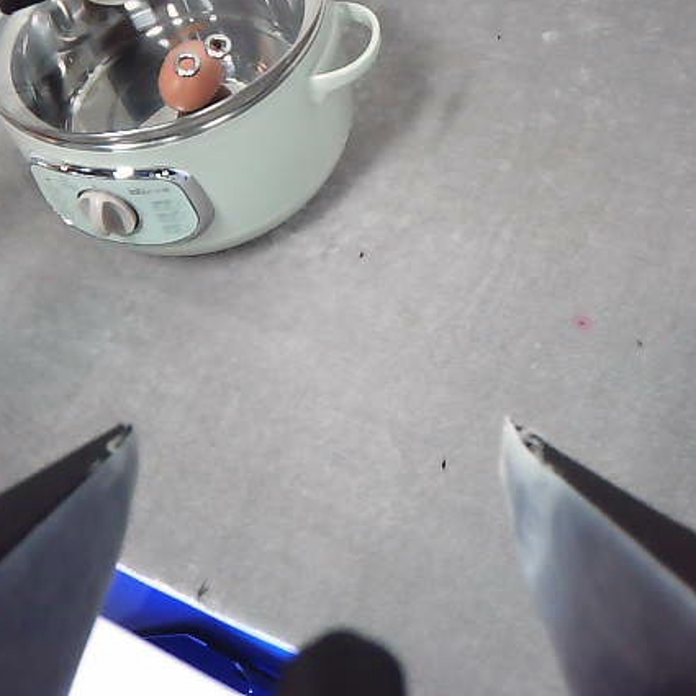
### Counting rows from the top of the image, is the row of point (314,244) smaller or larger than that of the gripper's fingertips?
smaller

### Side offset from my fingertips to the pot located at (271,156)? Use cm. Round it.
left 4 cm

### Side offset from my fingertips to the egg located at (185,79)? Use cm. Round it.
left 10 cm

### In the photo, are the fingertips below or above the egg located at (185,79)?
below

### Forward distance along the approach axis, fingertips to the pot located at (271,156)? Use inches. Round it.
approximately 14 in

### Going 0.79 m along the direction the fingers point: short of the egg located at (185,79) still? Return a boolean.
false

